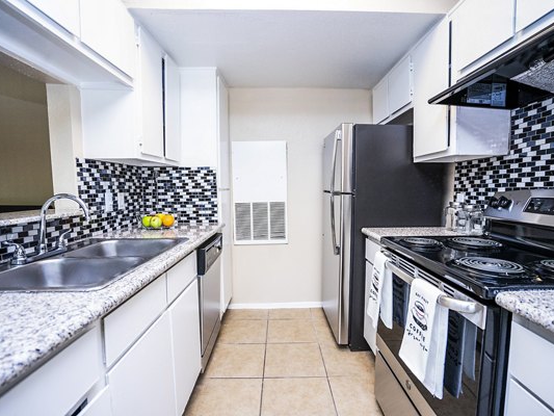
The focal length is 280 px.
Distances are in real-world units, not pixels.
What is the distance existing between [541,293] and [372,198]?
1251mm

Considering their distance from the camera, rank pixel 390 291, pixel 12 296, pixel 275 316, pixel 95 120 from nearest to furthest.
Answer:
1. pixel 12 296
2. pixel 390 291
3. pixel 95 120
4. pixel 275 316

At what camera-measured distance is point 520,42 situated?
3.51 feet

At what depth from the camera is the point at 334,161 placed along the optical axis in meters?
2.11

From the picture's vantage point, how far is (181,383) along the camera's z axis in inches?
54.5

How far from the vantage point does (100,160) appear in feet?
5.88

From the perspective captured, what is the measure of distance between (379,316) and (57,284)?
152 centimetres

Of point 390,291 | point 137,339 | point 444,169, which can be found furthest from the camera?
point 444,169

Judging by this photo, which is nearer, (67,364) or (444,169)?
(67,364)

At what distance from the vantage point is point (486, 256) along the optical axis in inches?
45.1

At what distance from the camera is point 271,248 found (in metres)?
2.82

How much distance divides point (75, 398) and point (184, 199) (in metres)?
1.80

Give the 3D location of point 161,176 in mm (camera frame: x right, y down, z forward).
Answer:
(-968, -268, 2374)

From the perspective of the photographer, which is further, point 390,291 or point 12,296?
point 390,291

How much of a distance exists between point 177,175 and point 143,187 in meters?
0.29

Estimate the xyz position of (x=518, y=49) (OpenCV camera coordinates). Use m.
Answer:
(0.80, -0.53, 0.89)

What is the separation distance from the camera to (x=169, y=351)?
4.14ft

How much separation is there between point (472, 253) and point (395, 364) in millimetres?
639

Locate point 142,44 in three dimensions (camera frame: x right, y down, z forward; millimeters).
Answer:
(-796, -978, 1684)

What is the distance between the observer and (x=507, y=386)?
736 millimetres

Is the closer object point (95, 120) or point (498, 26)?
point (498, 26)

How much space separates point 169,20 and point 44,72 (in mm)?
719

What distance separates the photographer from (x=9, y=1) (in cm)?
90
